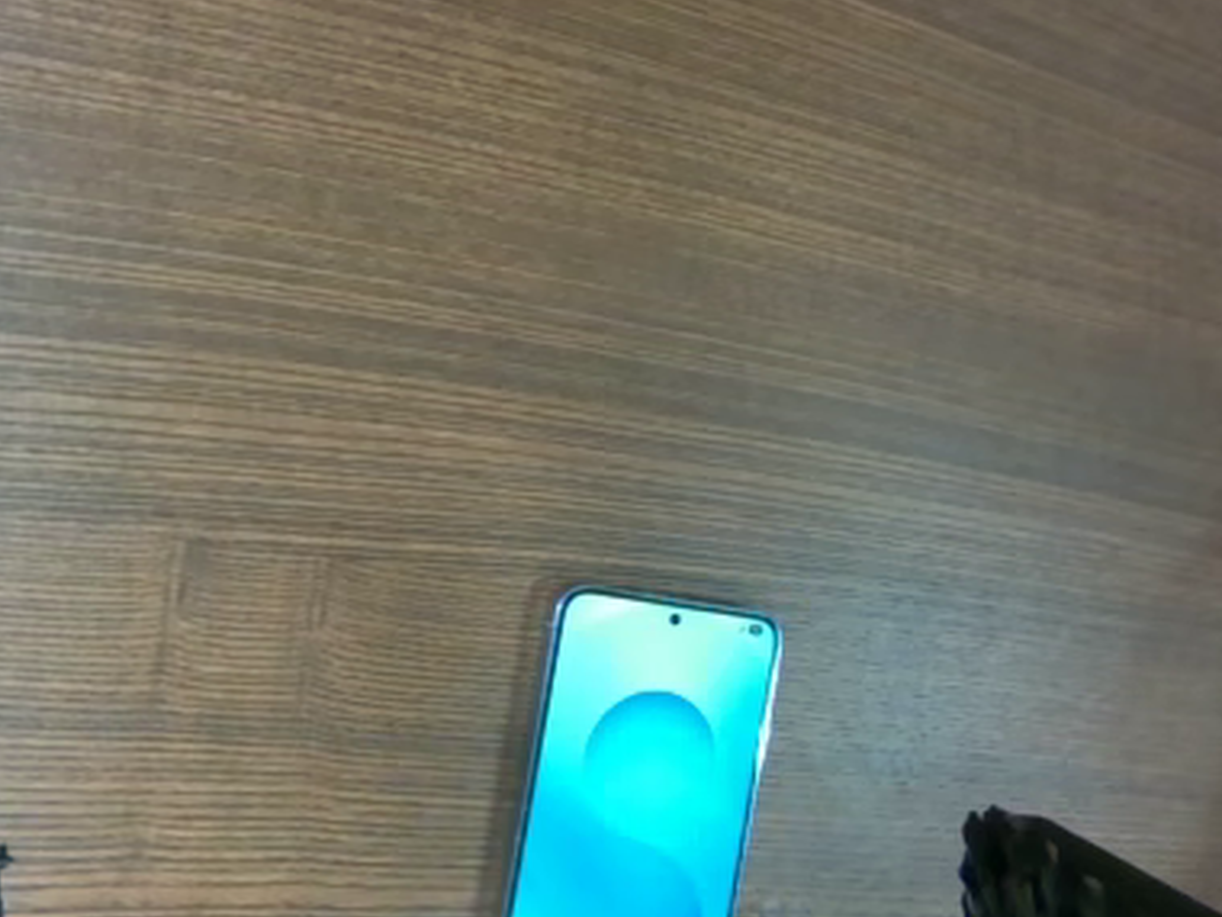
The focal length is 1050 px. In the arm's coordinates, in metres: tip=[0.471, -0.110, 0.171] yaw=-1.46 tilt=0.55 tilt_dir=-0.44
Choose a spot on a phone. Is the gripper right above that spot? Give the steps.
Phone: pixel (654, 725)
Going straight down, the gripper lands at: (285, 622)
Offset right in the picture ≈ 0.101 m
Offset up in the picture ≈ -0.030 m
Picture right, in the arm's axes = (cos(yaw), sin(yaw)) = (cos(-1.46), sin(-1.46)) = (0.111, -0.994)
Picture up, in the arm's axes = (-sin(yaw), cos(yaw)) = (0.994, 0.111)
Move = offset right * picture right + offset up * picture up = 0.101 * (0.111, -0.994) + (-0.030) * (0.994, 0.111) = (-0.019, -0.104) m
New position = tip + move = (0.471, -0.110) + (-0.019, -0.104) = (0.452, -0.214) m
Distance to move = sqrt((-0.019)^2 + (-0.104)^2) = 0.106 m
Lined up (within 0.02 m)? 0.106 >= 0.02, so no
